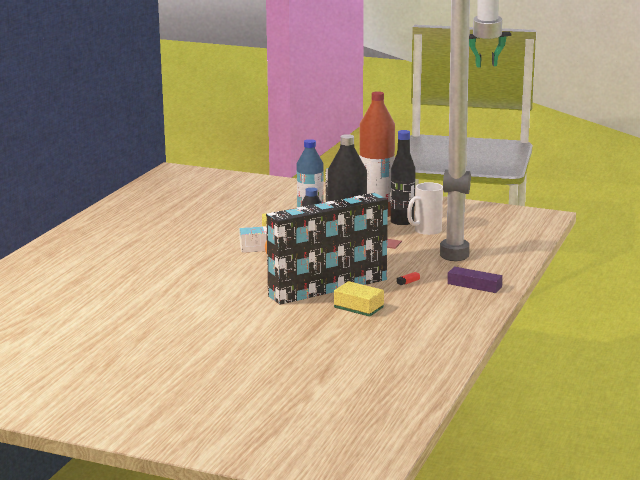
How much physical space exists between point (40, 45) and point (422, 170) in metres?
1.556

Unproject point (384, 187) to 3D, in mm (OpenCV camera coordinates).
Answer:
(160, -131, 3266)

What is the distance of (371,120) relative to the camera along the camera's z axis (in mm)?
3214

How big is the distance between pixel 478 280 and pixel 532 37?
178.4 centimetres

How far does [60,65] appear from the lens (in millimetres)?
3172

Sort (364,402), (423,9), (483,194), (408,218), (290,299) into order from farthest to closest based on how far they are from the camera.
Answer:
(423,9)
(483,194)
(408,218)
(290,299)
(364,402)

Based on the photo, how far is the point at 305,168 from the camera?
325.6 cm

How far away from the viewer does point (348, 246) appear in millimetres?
2836

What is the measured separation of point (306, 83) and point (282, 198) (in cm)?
230.8

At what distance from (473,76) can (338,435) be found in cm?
246.7

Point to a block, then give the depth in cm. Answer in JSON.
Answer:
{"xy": [475, 279], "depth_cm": 285.8}

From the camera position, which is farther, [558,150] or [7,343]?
[558,150]

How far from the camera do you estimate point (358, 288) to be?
2771 mm

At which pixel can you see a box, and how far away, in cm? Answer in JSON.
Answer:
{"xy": [326, 247], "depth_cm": 280.8}

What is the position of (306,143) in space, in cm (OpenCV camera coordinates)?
(-3.3, -23.9, 325.2)

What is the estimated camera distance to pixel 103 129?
339.9 centimetres

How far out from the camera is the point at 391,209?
3.251 meters

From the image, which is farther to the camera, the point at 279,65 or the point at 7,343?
the point at 279,65

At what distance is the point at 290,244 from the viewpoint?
108.61 inches
